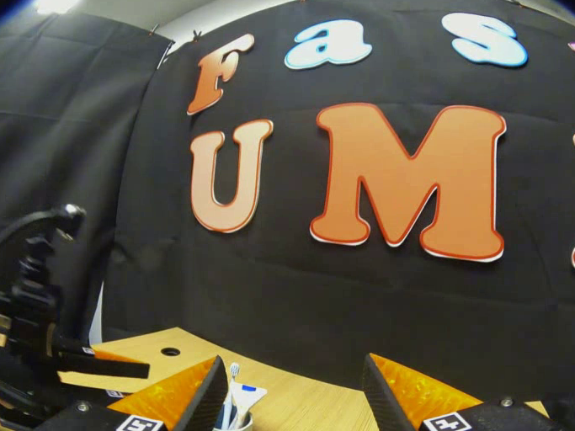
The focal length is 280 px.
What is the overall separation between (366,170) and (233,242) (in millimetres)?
337

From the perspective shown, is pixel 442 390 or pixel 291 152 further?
pixel 291 152

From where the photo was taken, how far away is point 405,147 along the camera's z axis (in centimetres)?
39.0

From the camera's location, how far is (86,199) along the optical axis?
0.660m

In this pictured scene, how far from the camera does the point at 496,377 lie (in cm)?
27.4

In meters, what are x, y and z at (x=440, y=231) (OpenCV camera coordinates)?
(0.229, 0.022, 0.353)

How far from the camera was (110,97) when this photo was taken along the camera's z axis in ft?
2.298

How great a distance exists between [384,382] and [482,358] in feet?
1.275

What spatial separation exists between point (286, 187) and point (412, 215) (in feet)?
0.793

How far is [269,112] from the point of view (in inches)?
21.94

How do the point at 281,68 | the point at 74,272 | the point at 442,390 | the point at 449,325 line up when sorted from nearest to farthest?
the point at 442,390 < the point at 449,325 < the point at 281,68 < the point at 74,272

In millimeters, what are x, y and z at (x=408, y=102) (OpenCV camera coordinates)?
(206, -231, 394)

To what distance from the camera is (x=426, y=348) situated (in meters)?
0.356

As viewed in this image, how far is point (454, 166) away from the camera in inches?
13.52

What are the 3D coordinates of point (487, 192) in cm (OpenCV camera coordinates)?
(29.3, -4.9, 31.4)

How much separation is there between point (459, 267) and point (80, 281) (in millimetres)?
992

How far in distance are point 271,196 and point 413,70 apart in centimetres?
40.5

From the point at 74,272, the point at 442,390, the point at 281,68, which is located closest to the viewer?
the point at 442,390

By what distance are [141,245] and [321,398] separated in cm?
65.6

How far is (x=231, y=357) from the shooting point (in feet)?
1.876

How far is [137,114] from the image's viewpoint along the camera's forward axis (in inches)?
30.55

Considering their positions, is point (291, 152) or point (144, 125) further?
point (144, 125)

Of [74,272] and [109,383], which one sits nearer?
[109,383]
